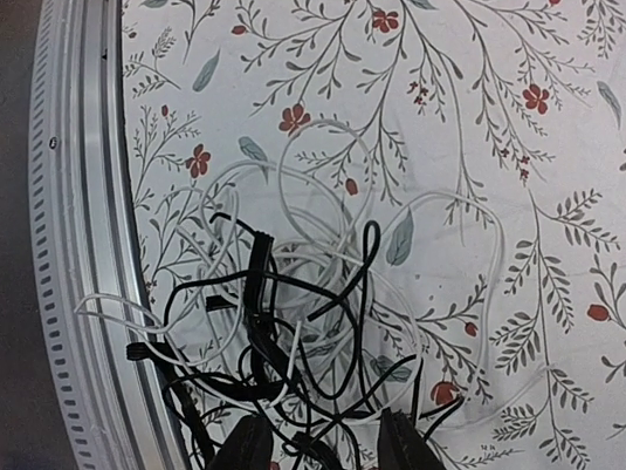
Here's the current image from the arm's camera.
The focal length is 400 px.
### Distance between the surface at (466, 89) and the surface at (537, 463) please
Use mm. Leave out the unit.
182

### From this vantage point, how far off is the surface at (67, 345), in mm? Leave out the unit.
259

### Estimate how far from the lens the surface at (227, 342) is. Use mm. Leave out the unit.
206

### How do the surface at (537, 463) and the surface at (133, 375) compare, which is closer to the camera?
surface at (537, 463)

